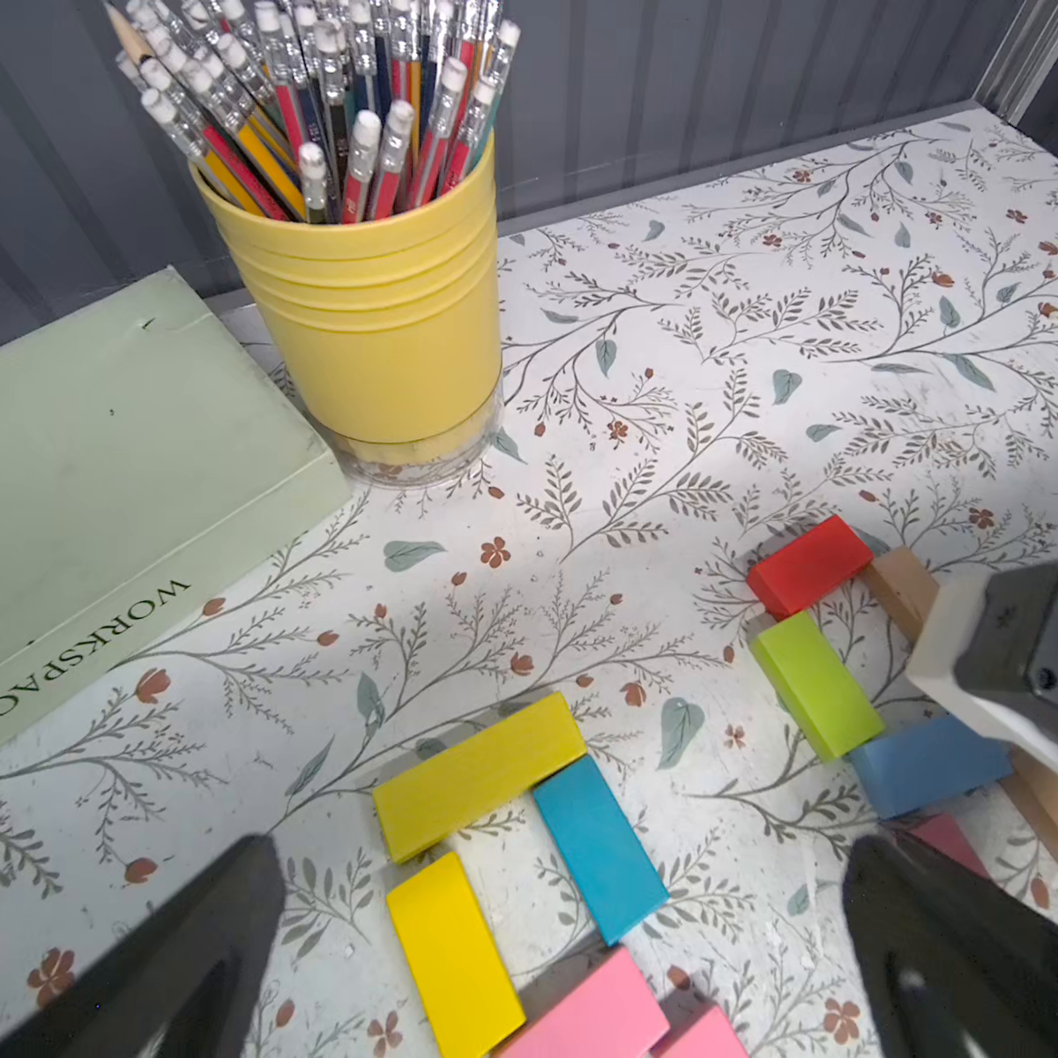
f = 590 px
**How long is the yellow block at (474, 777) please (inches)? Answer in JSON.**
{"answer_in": 3.5}

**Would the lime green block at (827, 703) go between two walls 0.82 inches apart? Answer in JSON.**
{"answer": false}

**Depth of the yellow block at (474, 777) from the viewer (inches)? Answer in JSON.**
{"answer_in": 9.9}

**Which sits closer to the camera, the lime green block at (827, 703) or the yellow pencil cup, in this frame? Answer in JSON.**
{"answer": "yellow pencil cup"}

